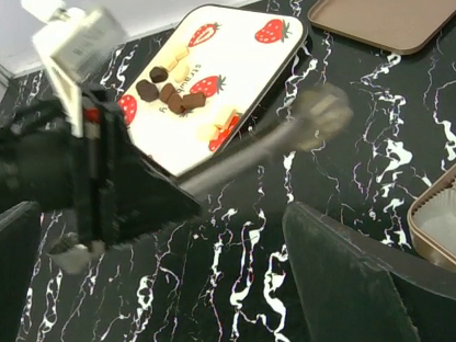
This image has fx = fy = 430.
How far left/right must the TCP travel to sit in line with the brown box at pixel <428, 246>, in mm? right by 239 mm
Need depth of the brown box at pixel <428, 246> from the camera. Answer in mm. 383 mm
